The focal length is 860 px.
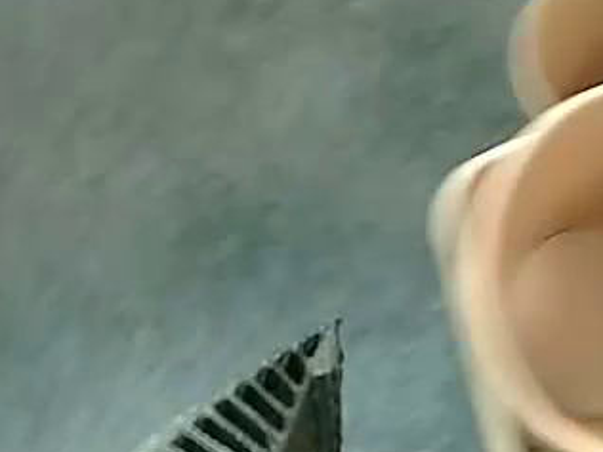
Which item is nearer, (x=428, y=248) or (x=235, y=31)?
(x=428, y=248)

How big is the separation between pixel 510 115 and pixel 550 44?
6.7cm

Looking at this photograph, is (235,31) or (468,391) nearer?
(468,391)

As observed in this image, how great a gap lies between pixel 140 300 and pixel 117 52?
12.5 cm

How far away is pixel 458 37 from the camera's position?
15.11 inches

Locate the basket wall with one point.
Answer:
(489, 399)

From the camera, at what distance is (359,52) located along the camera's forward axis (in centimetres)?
39.3

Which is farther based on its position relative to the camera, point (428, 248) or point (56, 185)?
point (56, 185)

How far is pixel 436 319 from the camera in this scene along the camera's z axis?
13.60 inches

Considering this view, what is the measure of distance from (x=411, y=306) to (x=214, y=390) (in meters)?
0.087

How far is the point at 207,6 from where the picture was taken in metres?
0.419

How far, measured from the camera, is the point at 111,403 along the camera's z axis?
366mm

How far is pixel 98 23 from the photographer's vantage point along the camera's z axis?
43.0cm

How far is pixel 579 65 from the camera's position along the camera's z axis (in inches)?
12.96

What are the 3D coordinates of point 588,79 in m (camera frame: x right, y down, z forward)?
(0.116, -0.060, 0.341)

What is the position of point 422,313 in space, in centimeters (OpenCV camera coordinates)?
(4.9, 3.6, 34.8)

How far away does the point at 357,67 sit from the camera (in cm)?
39.0

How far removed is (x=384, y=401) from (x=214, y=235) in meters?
0.104
